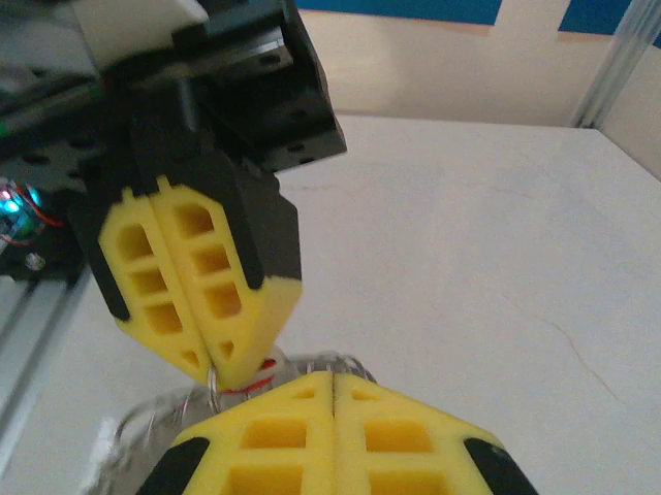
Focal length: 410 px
[INFO] lens-to-pixel (66, 121) distance (inches): 4.4
[INFO] depth to pixel (220, 342) (inches): 4.6
[INFO] pixel (520, 122) or pixel (298, 323) in front: pixel (298, 323)
